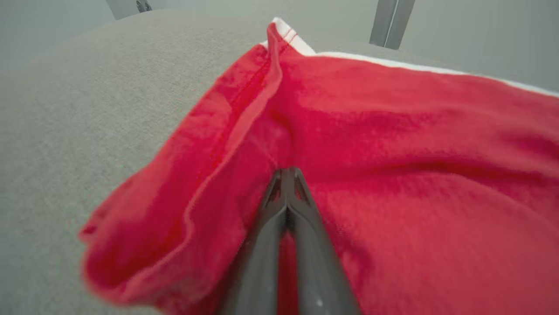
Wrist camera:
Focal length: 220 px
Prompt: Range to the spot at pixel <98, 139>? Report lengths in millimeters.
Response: 167 mm.

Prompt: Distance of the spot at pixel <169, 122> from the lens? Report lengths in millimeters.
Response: 173 mm.

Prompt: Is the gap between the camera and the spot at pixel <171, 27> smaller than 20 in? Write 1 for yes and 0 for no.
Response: 1

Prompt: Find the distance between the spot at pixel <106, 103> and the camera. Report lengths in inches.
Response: 7.8 in.

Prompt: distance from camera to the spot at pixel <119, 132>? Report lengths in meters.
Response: 0.170 m.

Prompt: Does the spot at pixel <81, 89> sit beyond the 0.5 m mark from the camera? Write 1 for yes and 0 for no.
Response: 0

